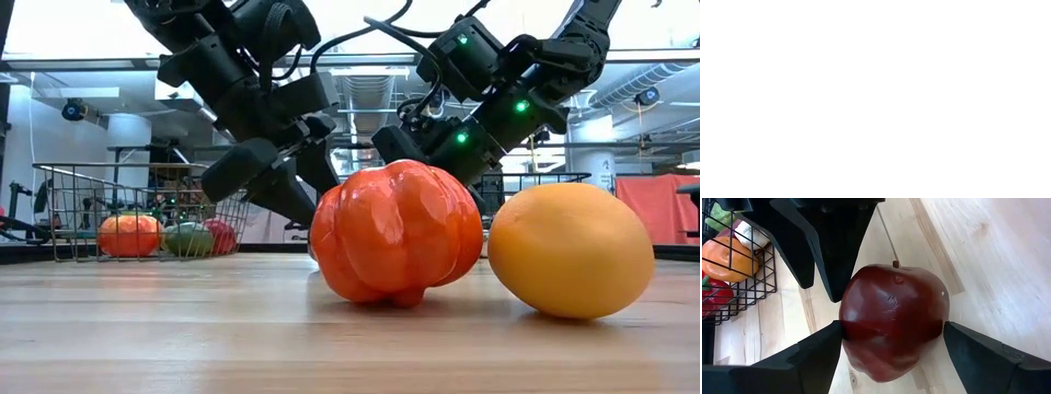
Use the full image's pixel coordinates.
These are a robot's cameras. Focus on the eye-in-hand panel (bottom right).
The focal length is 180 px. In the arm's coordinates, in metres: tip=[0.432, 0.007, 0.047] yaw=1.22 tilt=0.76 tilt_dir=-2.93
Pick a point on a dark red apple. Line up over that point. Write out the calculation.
Dark red apple: at (891, 320)
Going straight down, the gripper lands at: (894, 328)
Error right in the image ~ 0.006 m
Error up in the image ~ 0.002 m
Image right, in the arm's axes = (cos(yaw), sin(yaw)) = (cos(1.22), sin(1.22)) = (0.344, 0.939)
Image up, in the arm's axes = (-sin(yaw), cos(yaw)) = (-0.939, 0.344)
Move = error right * image right + error up * image up = 0.006 * (0.344, 0.939) + 0.002 * (-0.939, 0.344) = (0.000, 0.006) m
New position = tip + move = (0.432, 0.007) + (0.000, 0.006) = (0.432, 0.013) m
Length of the move = sqrt(0.000**2 + 0.006**2) = 0.006 m
Lined up already (within 0.02 m)? 0.006 < 0.02, so yes
